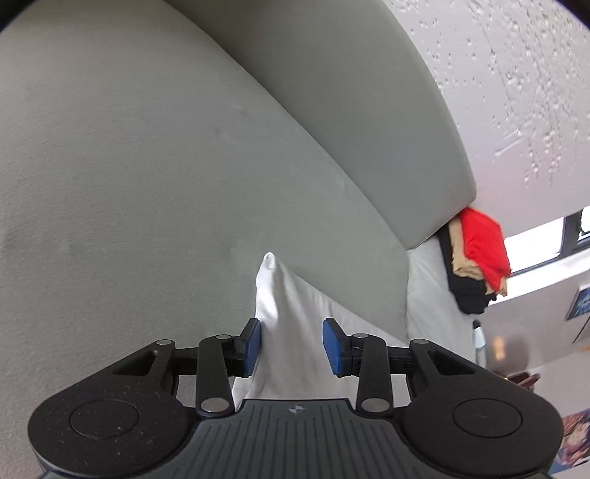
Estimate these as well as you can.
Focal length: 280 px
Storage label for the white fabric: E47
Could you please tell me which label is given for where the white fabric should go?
Label E47

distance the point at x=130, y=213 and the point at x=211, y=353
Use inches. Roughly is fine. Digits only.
4

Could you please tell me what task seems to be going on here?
The gripper seems to be handling a piece of white fabric on a grey sofa, possibly to pick it up or fold it.

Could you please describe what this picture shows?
A black gripper with blue fingertips is at a piece of white fabric on a grey sofa, with a pile of red, tan and black fabric, a textured white wall and a window in the background.

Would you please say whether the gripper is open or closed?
The gripper is open, with a gap between its two fingertips.

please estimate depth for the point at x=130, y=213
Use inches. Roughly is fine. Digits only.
6

